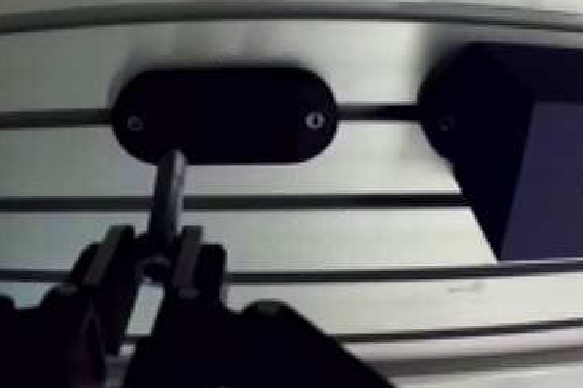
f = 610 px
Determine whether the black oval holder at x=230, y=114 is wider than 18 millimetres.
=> yes
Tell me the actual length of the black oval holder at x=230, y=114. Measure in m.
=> around 0.102 metres
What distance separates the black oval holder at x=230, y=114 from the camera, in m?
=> around 0.266 metres
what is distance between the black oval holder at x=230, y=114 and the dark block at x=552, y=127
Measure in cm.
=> around 13.6 centimetres
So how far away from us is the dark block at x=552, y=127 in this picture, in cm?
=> around 21.0 centimetres
